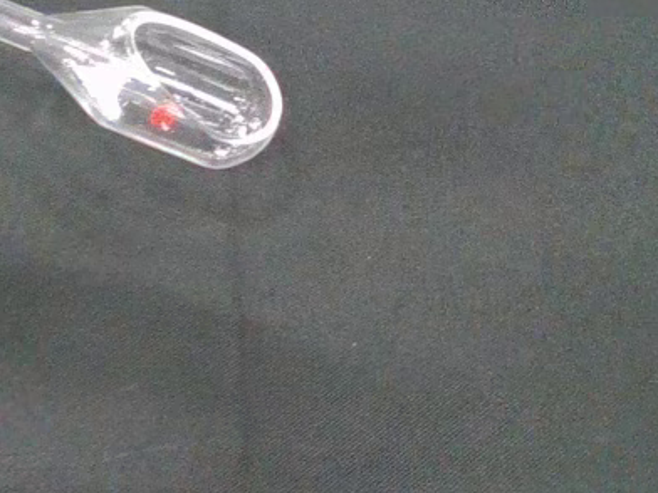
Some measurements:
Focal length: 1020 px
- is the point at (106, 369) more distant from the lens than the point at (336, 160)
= No.
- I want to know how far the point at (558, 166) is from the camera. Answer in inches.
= 12.3
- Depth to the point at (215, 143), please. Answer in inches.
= 11.2
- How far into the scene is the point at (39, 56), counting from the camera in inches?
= 11.4
